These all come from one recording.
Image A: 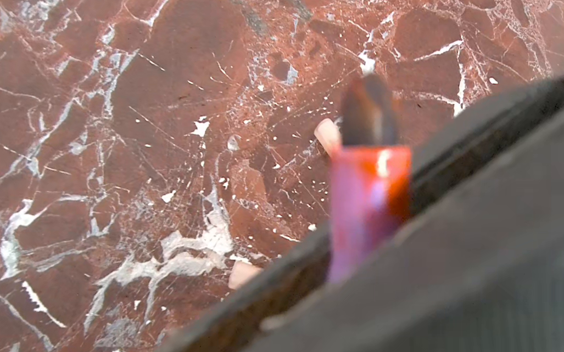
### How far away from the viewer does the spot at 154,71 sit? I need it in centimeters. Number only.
29.2

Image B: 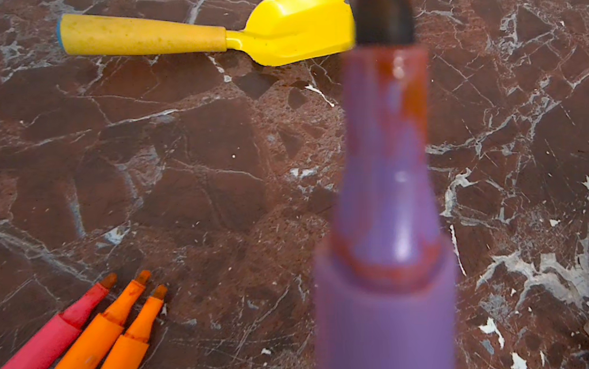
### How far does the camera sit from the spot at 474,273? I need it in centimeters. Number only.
24.5

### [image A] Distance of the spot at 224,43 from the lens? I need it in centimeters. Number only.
30.8

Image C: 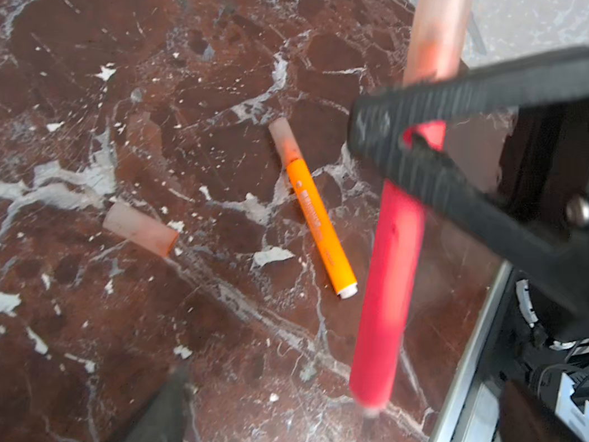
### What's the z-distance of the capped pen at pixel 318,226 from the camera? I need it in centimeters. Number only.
26.5

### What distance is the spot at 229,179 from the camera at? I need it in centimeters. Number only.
26.6

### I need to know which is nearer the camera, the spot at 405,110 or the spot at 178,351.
spot at 405,110

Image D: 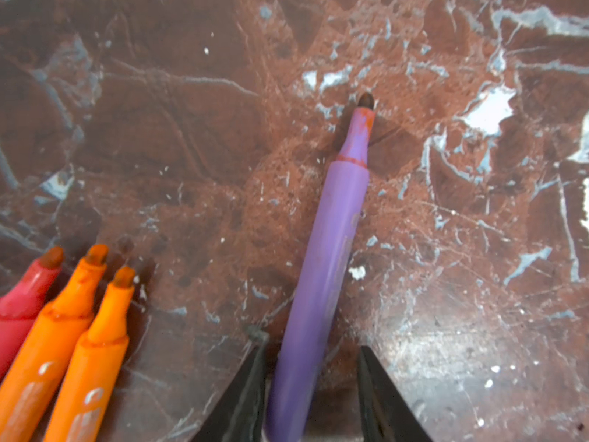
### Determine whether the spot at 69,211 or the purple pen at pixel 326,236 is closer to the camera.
purple pen at pixel 326,236

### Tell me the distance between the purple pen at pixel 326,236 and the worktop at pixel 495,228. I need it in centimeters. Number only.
6.8

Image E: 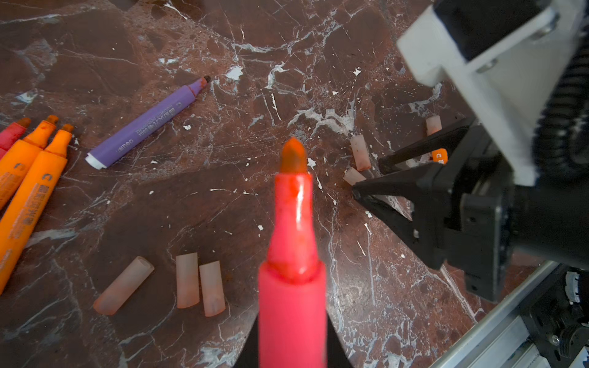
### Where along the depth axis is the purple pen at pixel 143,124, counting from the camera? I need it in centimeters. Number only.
17.8

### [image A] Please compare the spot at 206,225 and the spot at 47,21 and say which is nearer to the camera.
spot at 206,225

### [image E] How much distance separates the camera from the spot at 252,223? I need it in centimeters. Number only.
19.4

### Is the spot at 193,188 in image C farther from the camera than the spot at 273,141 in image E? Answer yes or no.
yes

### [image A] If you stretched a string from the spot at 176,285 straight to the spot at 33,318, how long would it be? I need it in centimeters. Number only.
6.6

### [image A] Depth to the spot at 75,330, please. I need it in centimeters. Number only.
21.4

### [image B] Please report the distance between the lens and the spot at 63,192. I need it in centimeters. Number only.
27.9

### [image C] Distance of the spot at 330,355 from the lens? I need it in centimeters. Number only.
24.5

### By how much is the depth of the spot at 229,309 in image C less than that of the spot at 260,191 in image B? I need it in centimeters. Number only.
4.0

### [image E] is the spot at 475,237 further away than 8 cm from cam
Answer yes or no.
yes

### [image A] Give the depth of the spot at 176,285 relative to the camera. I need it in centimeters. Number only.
22.4

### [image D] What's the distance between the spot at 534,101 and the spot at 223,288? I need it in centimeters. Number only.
14.0

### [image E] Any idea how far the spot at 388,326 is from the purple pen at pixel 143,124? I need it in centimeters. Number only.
28.6

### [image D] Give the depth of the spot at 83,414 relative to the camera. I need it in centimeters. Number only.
9.3

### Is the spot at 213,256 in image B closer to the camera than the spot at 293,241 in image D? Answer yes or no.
no

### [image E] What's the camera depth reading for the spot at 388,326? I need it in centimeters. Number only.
20.2

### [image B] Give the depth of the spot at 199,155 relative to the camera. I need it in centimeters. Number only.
28.4

